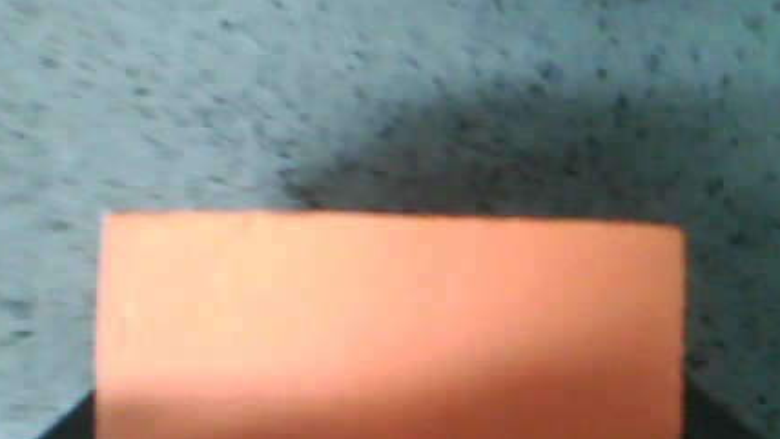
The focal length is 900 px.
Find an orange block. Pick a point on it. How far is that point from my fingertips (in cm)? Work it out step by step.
Where the fingertips would meet: at (405, 410), depth: about 11.7 cm
Orange block: at (370, 418), depth: about 8.8 cm
Forward = object depth - fingertip depth = 8.8 - 11.7 = -2.9 cm
Right of the fingertips: about -0.4 cm
Down from the fingertips: about -0.7 cm
Distance = sqrt(forward^2 + right^2 + down^2) = sqrt((-2.9)^2 + (-0.4)^2 + (-0.7)^2) = 3.0 cm
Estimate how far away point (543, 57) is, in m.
0.17
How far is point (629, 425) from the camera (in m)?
0.09
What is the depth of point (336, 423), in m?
0.09
